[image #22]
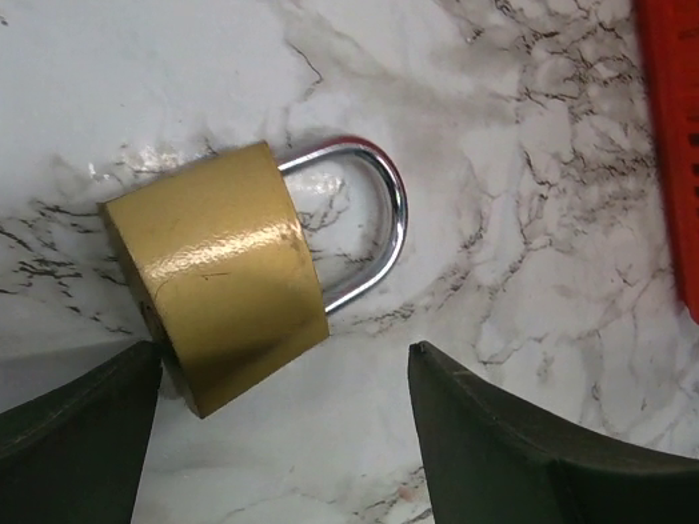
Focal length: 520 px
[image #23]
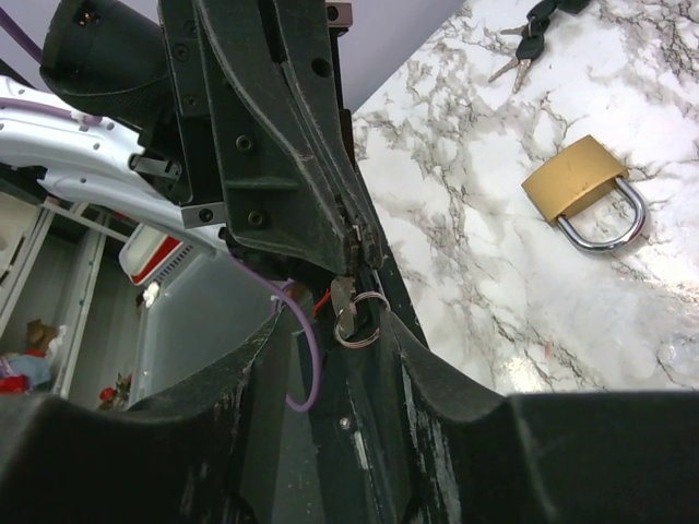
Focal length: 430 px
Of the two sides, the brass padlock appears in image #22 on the left.
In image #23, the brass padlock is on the right.
